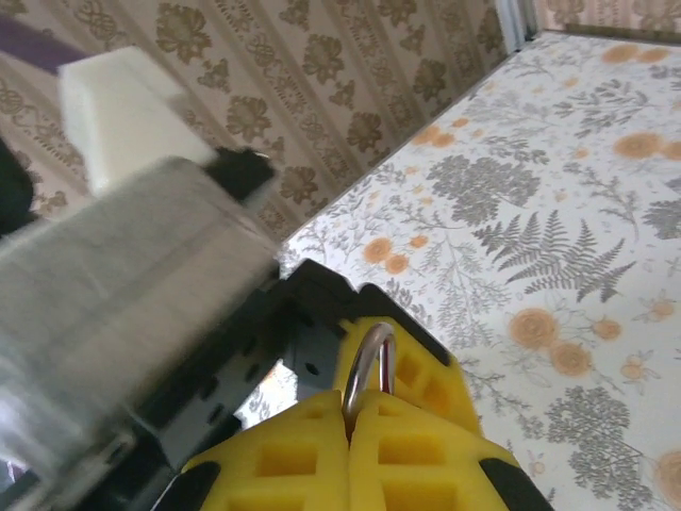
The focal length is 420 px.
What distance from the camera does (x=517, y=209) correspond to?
0.464 meters

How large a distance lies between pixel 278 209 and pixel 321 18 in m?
0.294

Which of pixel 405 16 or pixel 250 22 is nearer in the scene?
pixel 250 22

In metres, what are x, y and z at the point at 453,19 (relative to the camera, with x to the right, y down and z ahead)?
(0.178, -0.380, 0.664)

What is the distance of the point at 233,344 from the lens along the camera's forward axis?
0.111 meters

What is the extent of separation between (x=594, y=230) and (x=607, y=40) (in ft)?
1.103

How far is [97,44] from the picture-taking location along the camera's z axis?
0.490 meters

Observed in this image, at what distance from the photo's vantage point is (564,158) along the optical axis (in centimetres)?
47.5

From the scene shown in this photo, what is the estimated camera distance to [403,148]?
64.1 centimetres

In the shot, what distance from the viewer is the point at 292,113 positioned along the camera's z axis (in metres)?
0.631

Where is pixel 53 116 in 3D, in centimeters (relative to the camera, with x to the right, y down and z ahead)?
(-35.8, -17.1, 50.7)

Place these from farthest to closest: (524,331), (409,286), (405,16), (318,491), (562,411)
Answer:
(405,16)
(409,286)
(524,331)
(562,411)
(318,491)

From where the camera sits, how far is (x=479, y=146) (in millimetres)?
559

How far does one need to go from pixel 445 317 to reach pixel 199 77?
443 millimetres

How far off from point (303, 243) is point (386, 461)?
552mm

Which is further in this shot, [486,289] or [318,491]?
[486,289]

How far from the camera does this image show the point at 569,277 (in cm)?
38.6

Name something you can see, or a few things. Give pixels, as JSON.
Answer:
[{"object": "thin silver wire shackle", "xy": [367, 357]}]
